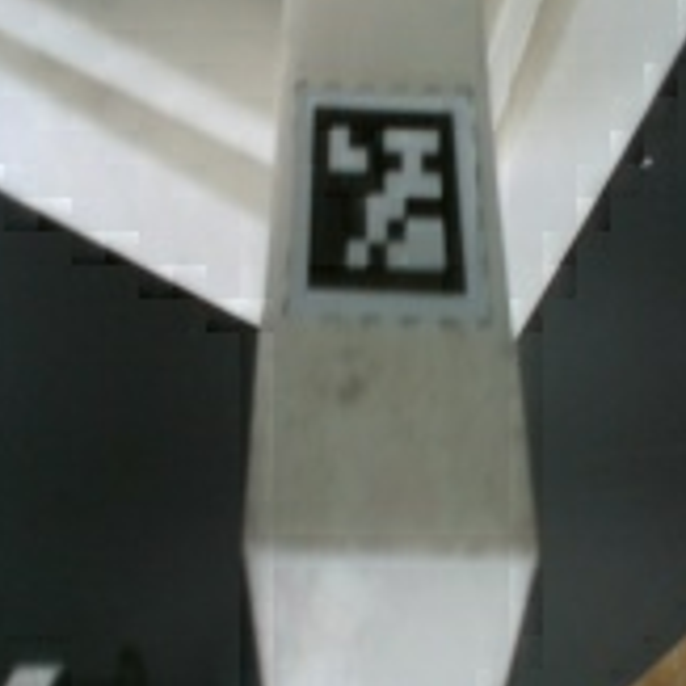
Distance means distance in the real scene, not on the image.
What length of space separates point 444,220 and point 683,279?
132 mm

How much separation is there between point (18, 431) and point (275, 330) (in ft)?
0.63

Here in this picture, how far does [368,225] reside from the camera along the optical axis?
8.4 cm

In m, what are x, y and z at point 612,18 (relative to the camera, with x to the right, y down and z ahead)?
(0.048, -0.032, 0.116)

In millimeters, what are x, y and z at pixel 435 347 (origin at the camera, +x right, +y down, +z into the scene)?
(11, 0, 77)

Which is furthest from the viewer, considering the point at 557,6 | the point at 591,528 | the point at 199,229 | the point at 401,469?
the point at 591,528

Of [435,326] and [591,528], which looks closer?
[435,326]

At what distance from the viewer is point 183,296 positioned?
0.20 m

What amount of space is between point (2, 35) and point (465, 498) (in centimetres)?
10.9

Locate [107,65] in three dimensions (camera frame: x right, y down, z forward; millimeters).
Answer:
(-45, -30, 130)

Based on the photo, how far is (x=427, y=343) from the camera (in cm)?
7.7

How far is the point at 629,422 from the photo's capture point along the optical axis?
0.22 metres

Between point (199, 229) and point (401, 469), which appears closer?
point (401, 469)

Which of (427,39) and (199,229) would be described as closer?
(427,39)

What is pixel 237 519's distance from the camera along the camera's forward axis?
25.7 cm

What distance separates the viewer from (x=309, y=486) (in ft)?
0.23

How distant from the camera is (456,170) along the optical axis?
88mm

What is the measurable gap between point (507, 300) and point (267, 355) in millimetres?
29

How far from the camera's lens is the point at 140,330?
0.21 metres

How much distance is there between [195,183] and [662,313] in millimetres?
136

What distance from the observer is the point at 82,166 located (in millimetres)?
142

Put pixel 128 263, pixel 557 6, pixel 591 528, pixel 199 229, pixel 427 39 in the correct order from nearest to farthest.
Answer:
pixel 427 39 < pixel 557 6 < pixel 199 229 < pixel 128 263 < pixel 591 528
